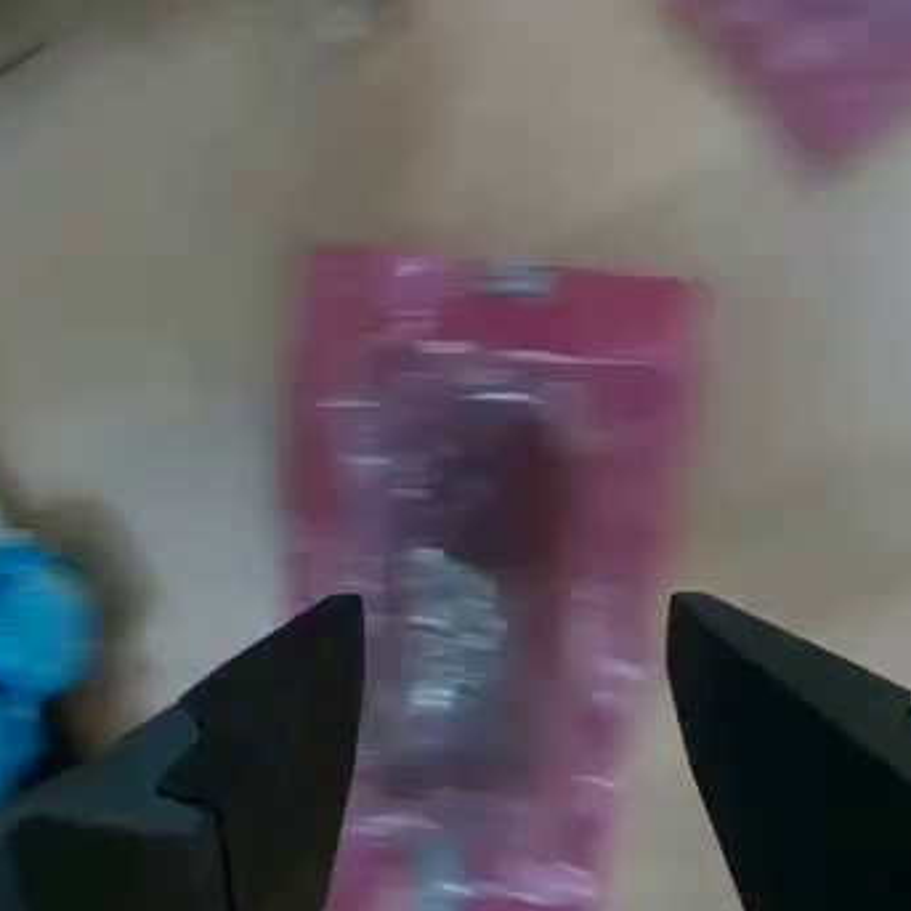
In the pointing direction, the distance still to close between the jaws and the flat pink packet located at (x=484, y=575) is 26 millimetres.
